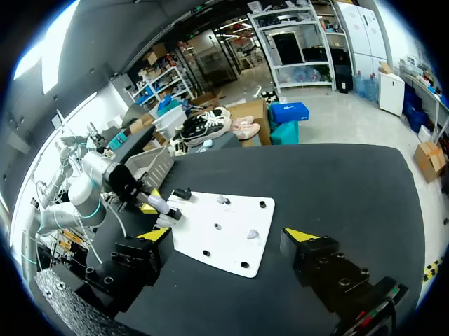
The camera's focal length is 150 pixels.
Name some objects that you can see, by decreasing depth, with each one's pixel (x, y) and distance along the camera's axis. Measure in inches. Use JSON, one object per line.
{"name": "cardboard box", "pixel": [146, 120], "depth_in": 82.0}
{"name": "teal box", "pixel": [117, 141], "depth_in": 68.1}
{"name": "white plastic bin", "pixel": [165, 125], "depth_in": 65.0}
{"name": "teal box", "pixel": [287, 133], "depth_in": 44.5}
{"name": "cardboard box", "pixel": [257, 109], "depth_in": 44.2}
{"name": "blue box", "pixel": [296, 111], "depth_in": 43.6}
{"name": "pink shoe", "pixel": [248, 120], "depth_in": 38.3}
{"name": "pink shoe", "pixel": [244, 131], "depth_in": 34.6}
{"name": "black sneaker", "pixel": [218, 111], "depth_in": 32.9}
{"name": "black sneaker", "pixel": [210, 127], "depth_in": 30.6}
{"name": "gray plastic basket", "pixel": [153, 165], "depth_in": 18.5}
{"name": "white rectangular board", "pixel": [232, 237], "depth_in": 10.4}

